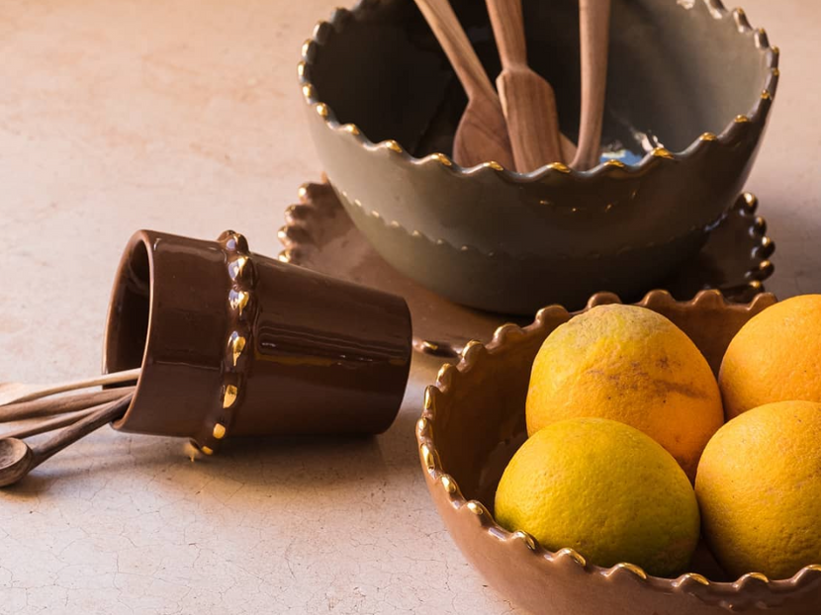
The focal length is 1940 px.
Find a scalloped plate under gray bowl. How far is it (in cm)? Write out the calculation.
Pixel: (454, 322)
Endpoints: (283, 258), (775, 267)
Span in pixels = √((775 - 283)² + (267 - 258)²) = 492 px
Real span ≈ 23.0 cm
Depth = focal length · real span / span in pixels = 1940 · 23.0 / 492 = 90.7 cm
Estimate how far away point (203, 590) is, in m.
0.781
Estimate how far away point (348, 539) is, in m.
0.803
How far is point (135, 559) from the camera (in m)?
0.795
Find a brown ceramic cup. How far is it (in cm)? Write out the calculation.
Pixel: (250, 344)
Endpoints: (108, 315), (407, 374)
Span in pixels = √((407 - 108)² + (374 - 315)²) = 305 px
Real span ≈ 12.6 cm
Depth = focal length · real span / span in pixels = 1940 · 12.6 / 305 = 80.1 cm
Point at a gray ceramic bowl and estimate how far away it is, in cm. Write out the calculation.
Pixel: (552, 207)
Endpoints: (318, 152), (764, 127)
Span in pixels = √((764 - 318)² + (152 - 127)²) = 447 px
Real span ≈ 19.7 cm
Depth = focal length · real span / span in pixels = 1940 · 19.7 / 447 = 85.5 cm
